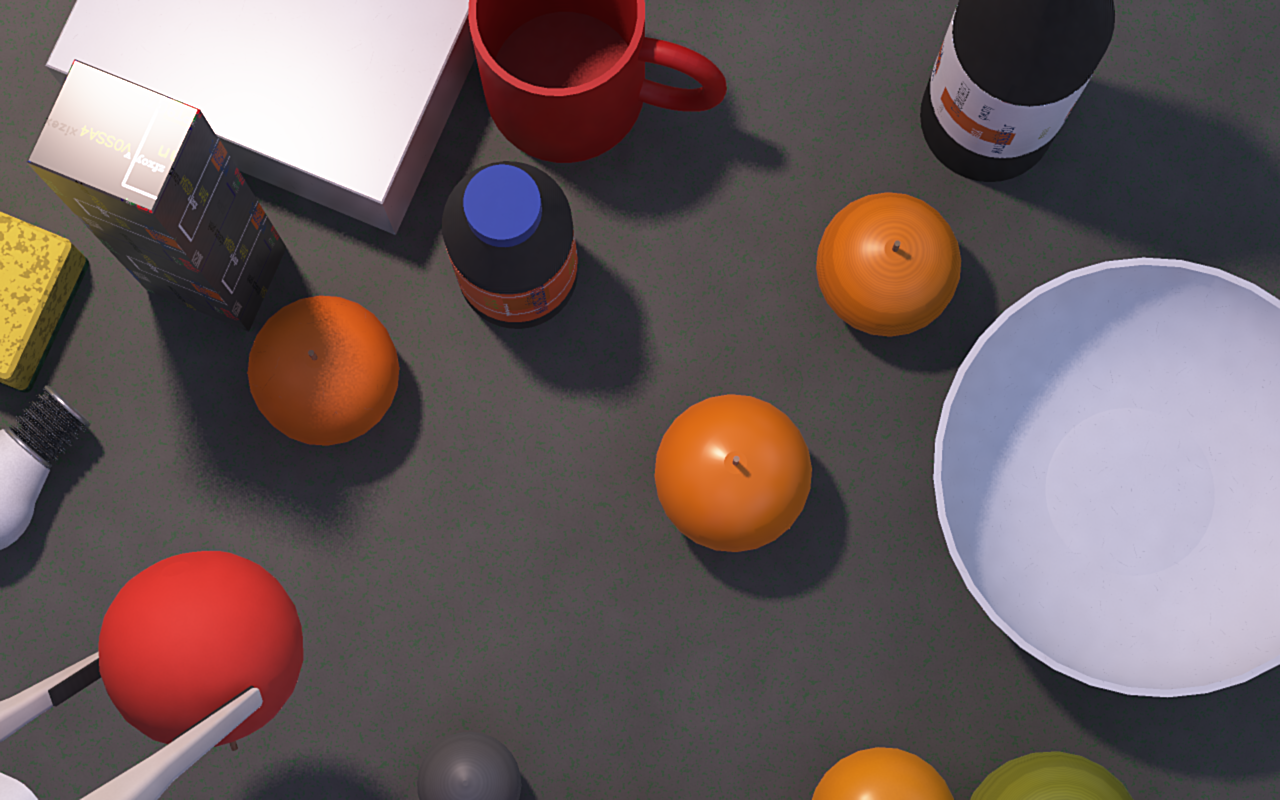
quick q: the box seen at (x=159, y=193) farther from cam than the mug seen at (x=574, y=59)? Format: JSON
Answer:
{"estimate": false}
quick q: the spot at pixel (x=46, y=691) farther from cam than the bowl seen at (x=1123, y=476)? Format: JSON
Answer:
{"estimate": false}
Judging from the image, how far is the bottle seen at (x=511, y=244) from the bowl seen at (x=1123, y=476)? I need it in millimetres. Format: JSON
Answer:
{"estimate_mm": 288}
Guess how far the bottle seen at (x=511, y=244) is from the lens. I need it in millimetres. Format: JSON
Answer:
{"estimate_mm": 957}
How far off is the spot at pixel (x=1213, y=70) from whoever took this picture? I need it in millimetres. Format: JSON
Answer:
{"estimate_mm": 1081}
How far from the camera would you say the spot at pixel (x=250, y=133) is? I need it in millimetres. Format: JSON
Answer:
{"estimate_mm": 1020}
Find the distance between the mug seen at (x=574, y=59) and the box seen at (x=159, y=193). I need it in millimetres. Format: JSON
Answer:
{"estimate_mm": 274}
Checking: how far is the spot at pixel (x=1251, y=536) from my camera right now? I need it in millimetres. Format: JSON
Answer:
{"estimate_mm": 1037}
